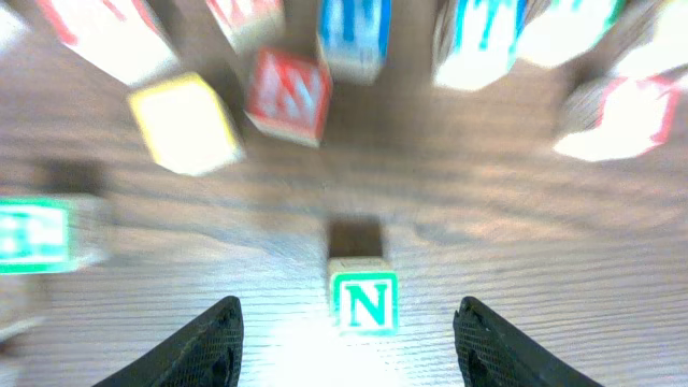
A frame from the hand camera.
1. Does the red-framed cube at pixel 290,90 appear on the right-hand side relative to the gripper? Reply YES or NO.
NO
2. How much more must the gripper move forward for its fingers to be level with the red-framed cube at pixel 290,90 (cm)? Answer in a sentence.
Only counting the approach direction, the red-framed cube at pixel 290,90 is forward of the fingertip plane by 8.4 centimetres.
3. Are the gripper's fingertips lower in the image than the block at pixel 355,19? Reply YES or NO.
YES.
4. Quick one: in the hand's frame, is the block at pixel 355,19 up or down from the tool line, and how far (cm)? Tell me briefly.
It's 7.4 centimetres up in the gripper's frame.
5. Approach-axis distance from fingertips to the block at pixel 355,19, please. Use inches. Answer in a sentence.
Along where the gripper points, the separation between its tips and the block at pixel 355,19 is 4.0 inches.
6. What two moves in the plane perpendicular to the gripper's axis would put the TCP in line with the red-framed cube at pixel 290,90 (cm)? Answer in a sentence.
Move the gripper 2.3 centimetres to the left and 4.6 centimetres up.
